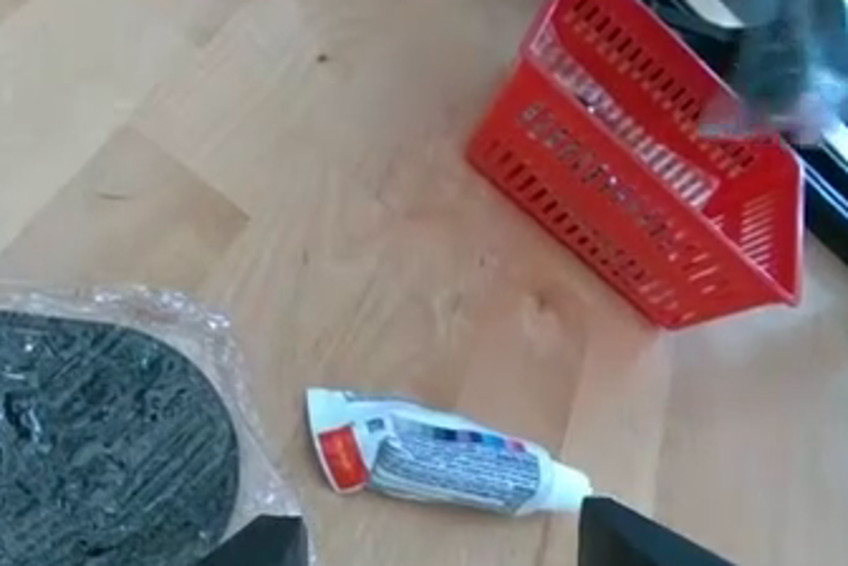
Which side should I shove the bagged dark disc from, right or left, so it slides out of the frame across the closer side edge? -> right
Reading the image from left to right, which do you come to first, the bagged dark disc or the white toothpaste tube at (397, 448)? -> the bagged dark disc
